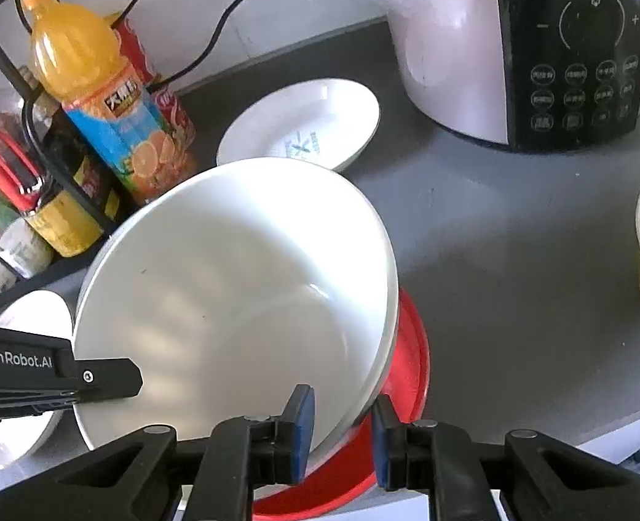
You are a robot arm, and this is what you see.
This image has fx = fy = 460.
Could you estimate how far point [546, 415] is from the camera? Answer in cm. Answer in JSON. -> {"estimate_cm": 25.8}
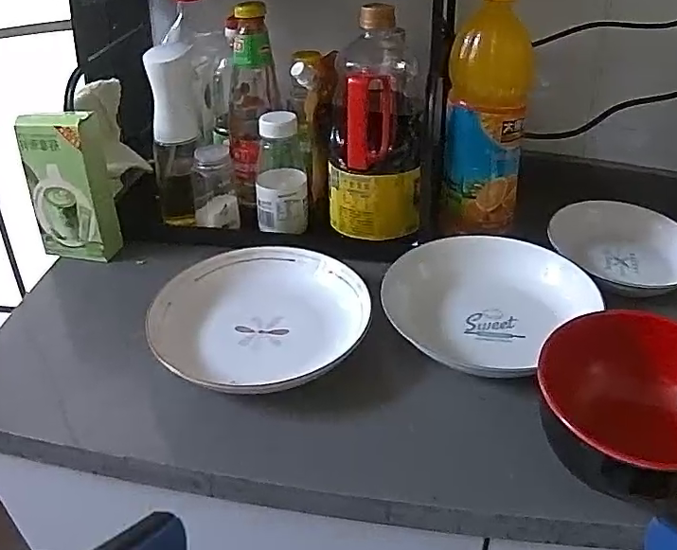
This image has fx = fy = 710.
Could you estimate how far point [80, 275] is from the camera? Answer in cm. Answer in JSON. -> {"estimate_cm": 74.1}
